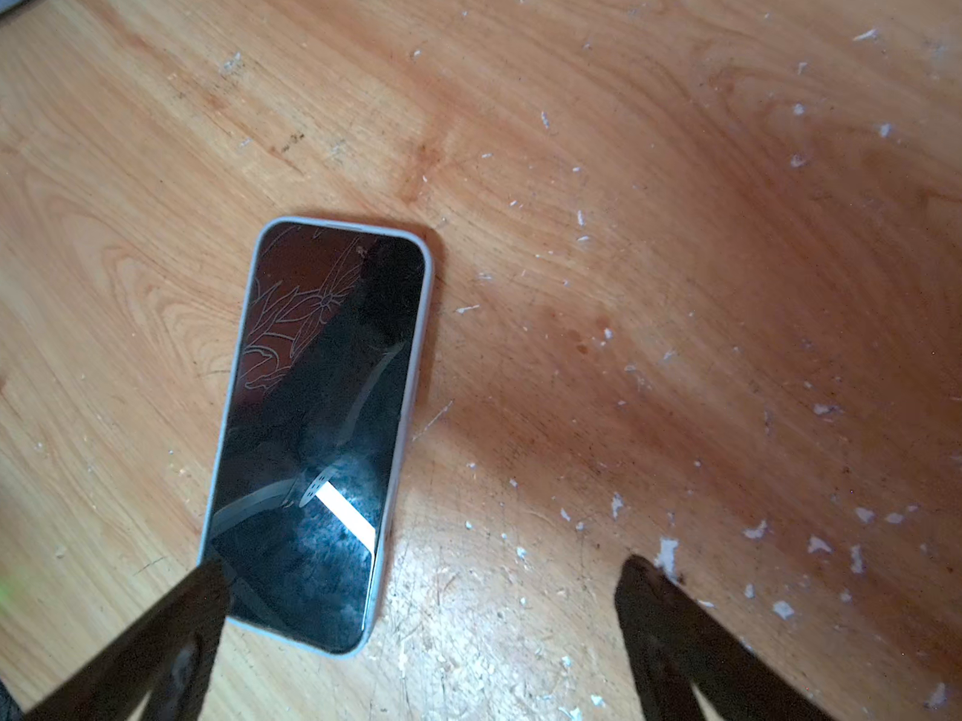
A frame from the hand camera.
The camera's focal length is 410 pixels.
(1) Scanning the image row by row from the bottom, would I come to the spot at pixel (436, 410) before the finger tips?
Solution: No.
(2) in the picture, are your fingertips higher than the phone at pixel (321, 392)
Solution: No.
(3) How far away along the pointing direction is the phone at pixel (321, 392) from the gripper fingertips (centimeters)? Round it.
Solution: Approx. 7 centimeters.
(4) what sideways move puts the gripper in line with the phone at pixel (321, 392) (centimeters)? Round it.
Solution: Looks like 4 centimeters to the left.
